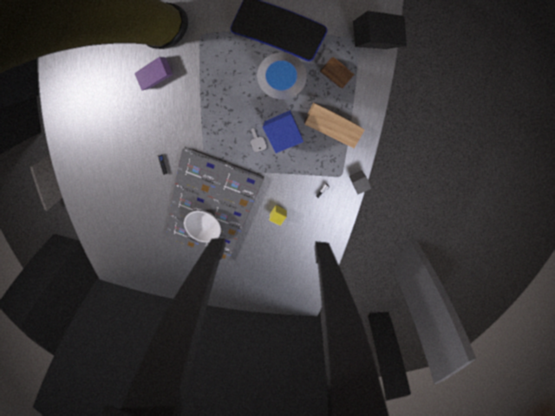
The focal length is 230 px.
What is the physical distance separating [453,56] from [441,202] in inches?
38.70

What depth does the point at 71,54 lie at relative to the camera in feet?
0.94

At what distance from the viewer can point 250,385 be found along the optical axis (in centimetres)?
49.3

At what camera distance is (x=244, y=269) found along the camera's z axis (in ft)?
1.95

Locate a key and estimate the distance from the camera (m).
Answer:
[257, 142], 0.410 m

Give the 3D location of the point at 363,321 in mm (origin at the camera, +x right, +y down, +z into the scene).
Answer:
(922, 1210, 2163)

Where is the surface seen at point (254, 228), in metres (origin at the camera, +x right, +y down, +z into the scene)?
(-0.052, 0.046, 0.519)

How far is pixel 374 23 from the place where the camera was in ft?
0.76

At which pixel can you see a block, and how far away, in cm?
(283, 132), 35.3 cm

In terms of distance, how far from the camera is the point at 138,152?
423mm

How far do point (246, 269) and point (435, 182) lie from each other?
1365 mm

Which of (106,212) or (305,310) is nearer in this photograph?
(106,212)

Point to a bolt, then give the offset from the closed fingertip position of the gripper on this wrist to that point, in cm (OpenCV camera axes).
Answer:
(323,190), offset (9.5, -5.8, 29.9)

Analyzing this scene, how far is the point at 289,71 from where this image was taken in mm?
192

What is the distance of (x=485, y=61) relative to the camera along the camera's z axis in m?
0.81

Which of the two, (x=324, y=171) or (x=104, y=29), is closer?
(x=104, y=29)

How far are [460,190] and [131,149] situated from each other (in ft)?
6.06

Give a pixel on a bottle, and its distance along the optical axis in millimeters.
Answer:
(282, 75), 194 millimeters

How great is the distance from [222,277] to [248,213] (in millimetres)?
245

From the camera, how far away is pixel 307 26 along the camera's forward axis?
0.29 meters

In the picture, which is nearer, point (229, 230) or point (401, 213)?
point (229, 230)
